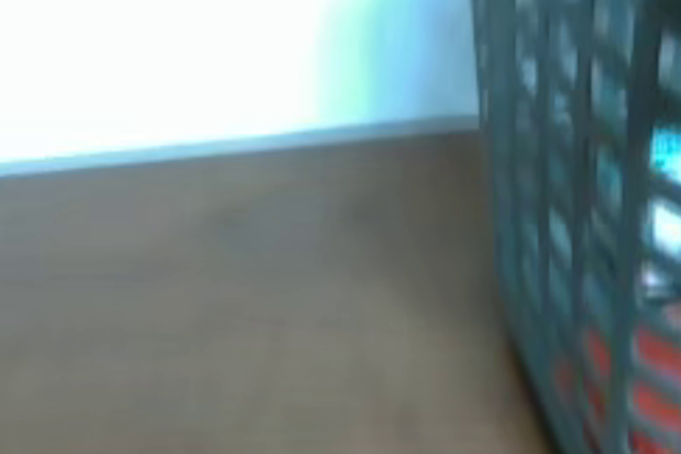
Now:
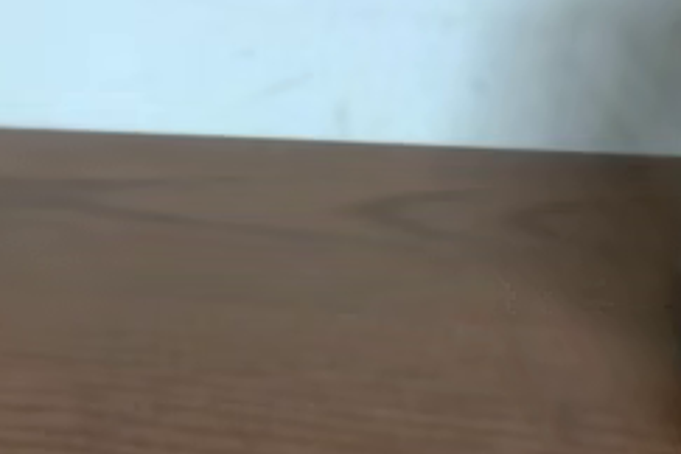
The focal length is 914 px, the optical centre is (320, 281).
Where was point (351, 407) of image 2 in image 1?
[220, 440]
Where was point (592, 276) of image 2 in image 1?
[422, 263]
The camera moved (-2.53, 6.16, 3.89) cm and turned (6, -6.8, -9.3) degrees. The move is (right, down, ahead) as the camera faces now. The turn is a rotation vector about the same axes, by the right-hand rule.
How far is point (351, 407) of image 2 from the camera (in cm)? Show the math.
In image 1: (220, 440)
Lens distortion: small
Corrected for the turn = (220, 440) rotated by (-6, 6.8, 9.3) degrees = (295, 529)
Disparity in y = 529 - 407 = 122 px
Pixels from centre = 529 - 281 = 248 px
Depth = (focal length × move down - pixels from centre × move ahead) / disparity = (914 × 6.16 - 248 × 3.89) / 122 = (5630.24 - 964.72) / 122 = 4665.52 / 122 = 38.2 cm
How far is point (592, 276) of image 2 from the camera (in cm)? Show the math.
In image 1: (422, 263)
Lens distortion: small
Corrected for the turn = (422, 263) rotated by (-6, 6.8, 9.3) degrees = (528, 385)
Disparity in y = 385 - 276 = 109 px
Pixels from centre = 385 - 281 = 104 px
Depth = (focal length × move down - pixels from centre × move ahead) / disparity = (914 × 6.16 - 104 × 3.89) / 109 = (5630.24 - 404.56) / 109 = 5225.68 / 109 = 47.9 cm
